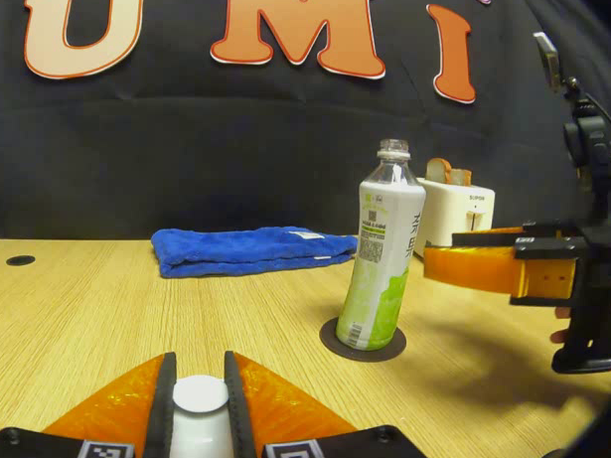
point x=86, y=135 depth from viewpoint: 19.5 inches.
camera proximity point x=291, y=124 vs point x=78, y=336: Point x=78, y=336.
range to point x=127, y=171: 21.6 inches.
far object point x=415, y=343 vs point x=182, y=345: Point x=415, y=343.
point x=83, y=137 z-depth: 19.4 inches.
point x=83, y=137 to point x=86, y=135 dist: 0.3 inches.
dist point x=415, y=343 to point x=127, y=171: 23.6 inches.
